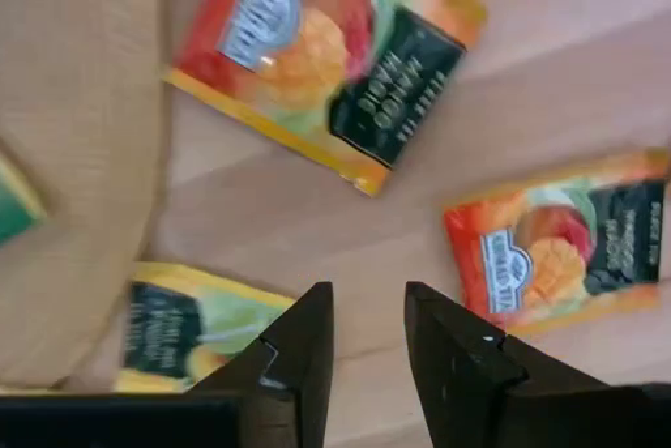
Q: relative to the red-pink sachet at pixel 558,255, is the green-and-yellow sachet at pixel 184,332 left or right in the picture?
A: left
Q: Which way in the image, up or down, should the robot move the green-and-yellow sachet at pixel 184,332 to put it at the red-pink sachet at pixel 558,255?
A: up
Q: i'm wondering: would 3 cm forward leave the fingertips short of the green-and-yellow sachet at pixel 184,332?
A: yes
